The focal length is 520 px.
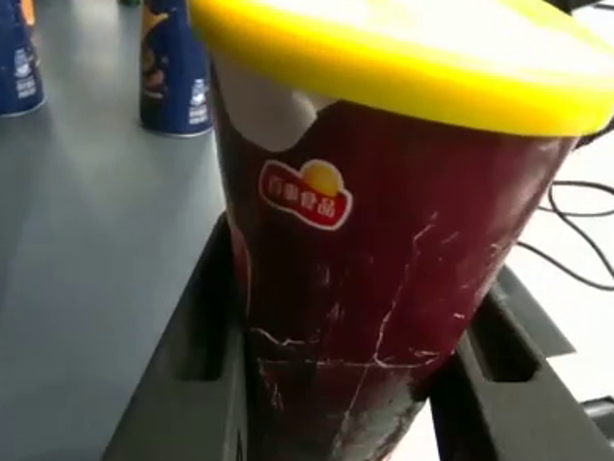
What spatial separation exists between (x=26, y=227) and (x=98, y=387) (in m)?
0.14

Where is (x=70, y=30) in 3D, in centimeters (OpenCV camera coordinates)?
(-26.6, -22.4, 58.7)

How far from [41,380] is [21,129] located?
24.7cm

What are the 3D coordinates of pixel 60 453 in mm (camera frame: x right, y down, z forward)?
(-105, 95, 217)

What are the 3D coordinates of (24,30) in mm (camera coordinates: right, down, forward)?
(-211, -149, 389)

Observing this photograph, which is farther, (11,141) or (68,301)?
(11,141)

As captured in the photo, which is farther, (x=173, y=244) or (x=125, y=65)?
(x=125, y=65)

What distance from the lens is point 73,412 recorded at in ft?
0.76

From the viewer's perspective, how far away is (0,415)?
0.742 feet

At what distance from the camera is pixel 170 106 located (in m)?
0.43

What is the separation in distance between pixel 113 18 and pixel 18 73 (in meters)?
0.28

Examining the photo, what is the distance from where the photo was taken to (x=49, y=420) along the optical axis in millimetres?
228

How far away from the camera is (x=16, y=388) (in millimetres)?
237

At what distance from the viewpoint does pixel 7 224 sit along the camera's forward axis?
1.057 ft

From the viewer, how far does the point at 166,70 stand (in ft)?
1.34

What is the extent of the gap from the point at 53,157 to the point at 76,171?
2.6 cm

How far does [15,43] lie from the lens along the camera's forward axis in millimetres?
385

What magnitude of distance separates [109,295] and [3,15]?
0.23 m

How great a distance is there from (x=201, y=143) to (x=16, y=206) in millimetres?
153

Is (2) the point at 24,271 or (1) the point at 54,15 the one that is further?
(1) the point at 54,15

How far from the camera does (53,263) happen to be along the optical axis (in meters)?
0.30

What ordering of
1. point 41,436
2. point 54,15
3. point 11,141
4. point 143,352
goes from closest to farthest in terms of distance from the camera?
point 41,436
point 143,352
point 11,141
point 54,15

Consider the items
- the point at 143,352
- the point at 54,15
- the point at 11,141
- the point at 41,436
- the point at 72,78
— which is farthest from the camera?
the point at 54,15
